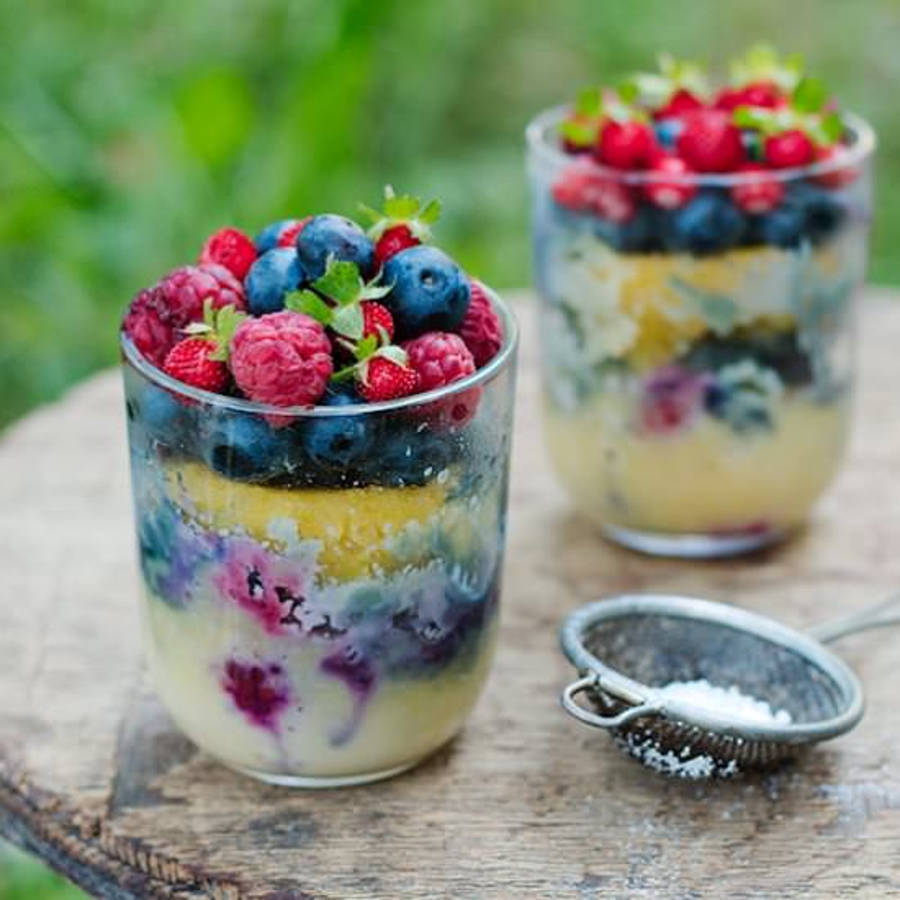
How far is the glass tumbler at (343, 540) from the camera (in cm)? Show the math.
Opposite edges: (490, 292), (230, 766)
Physical size ≈ 9.9 cm
Size in the image = √((490 − 230)² + (766 − 292)²) = 541 px
Focal length ≈ 3090 px
Distance from the camera = focal length × physical size / size in the image = 3090 × 9.9 / 541 = 56.5 cm
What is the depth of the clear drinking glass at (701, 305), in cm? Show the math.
Opposite edges: (704, 174), (704, 558)
Physical size ≈ 8.2 cm
Size in the image = 558 − 174 = 384 px
Distance from the camera = focal length × physical size / size in the image = 3090 × 8.2 / 384 = 66.0 cm
